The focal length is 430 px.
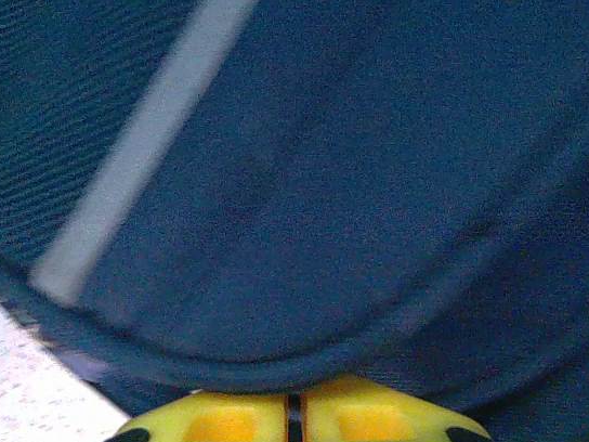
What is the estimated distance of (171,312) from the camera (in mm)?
73

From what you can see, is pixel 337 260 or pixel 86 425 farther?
pixel 86 425

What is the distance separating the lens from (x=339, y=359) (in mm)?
67

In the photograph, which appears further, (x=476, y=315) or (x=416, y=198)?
(x=476, y=315)

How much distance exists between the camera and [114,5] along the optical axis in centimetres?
7.8

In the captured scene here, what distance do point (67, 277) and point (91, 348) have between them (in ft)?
0.04

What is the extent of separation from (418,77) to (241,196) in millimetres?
35

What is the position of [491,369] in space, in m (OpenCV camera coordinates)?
(0.045, 0.034, 0.095)

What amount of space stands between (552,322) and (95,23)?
0.369 ft

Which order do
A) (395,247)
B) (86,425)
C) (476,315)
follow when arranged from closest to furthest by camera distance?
(395,247), (476,315), (86,425)

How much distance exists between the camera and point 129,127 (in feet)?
0.25

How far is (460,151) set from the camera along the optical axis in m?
0.07

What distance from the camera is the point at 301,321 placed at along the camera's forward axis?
7.0 centimetres

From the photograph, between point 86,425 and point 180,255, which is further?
point 86,425

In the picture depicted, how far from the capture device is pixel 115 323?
7.3 centimetres

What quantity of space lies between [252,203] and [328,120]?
0.02m

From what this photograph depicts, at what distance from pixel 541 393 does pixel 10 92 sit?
0.443 feet

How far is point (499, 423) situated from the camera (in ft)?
0.33

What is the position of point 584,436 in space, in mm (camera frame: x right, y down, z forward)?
(66, 49, 96)

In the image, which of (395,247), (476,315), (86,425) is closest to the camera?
(395,247)

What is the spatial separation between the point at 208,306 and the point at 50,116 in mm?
49

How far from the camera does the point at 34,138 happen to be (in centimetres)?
8.2

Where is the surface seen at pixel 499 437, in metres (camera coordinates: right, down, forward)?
(0.050, 0.053, 0.102)
